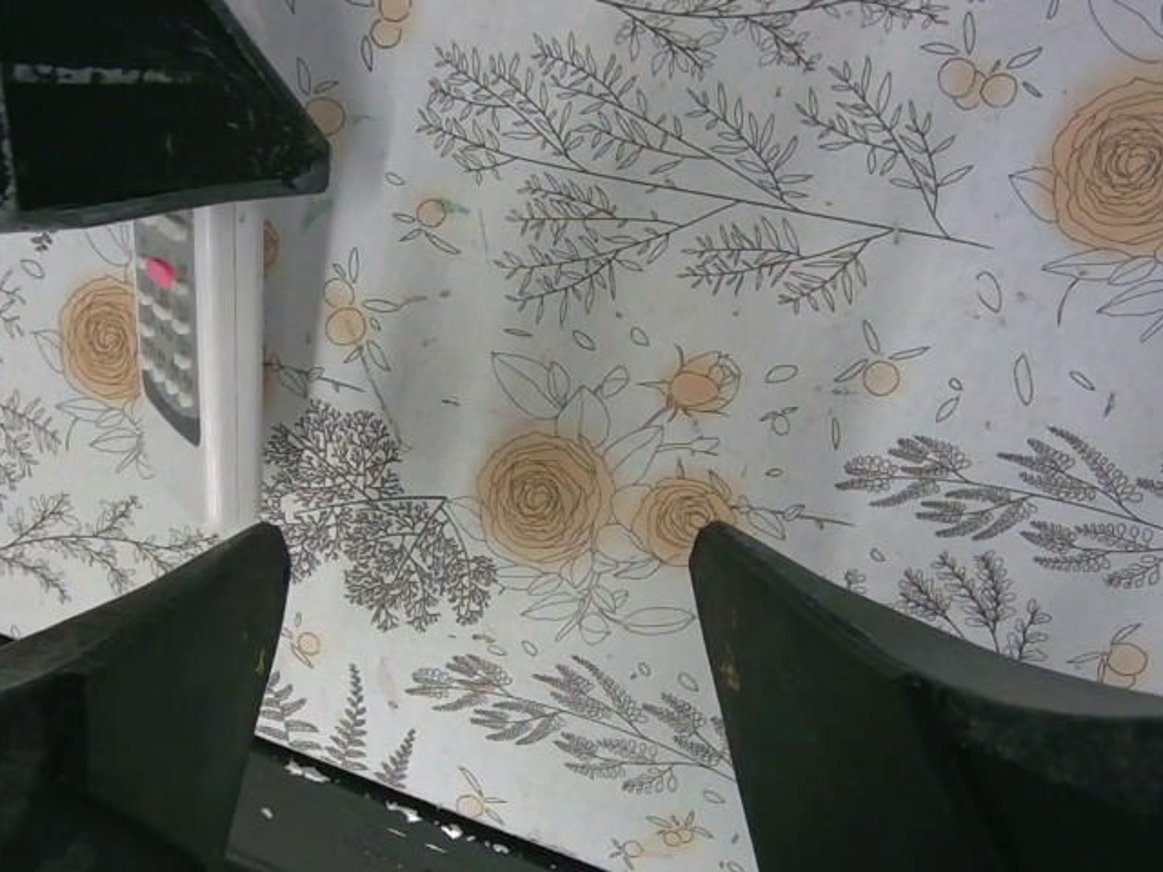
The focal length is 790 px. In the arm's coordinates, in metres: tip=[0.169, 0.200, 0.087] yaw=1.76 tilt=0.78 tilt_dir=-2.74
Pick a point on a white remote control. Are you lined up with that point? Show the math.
White remote control: at (198, 246)
Where the gripper would land, going straight down: (550, 473)
Error right in the picture ~ -0.076 m
Error up in the picture ~ 0.061 m
Picture right, in the arm's axes = (cos(yaw), sin(yaw)) = (cos(1.76), sin(1.76)) = (-0.188, 0.982)
Picture up, in the arm's axes = (-sin(yaw), cos(yaw)) = (-0.982, -0.188)
Move = error right * picture right + error up * picture up = -0.076 * (-0.188, 0.982) + 0.061 * (-0.982, -0.188) = (-0.046, -0.086) m
Target = tip + move = (0.169, 0.200) + (-0.046, -0.086) = (0.123, 0.114) m
Distance to move = sqrt((-0.046)**2 + (-0.086)**2) = 0.098 m
Lined up (within 0.02 m)? 0.098 >= 0.02, so no
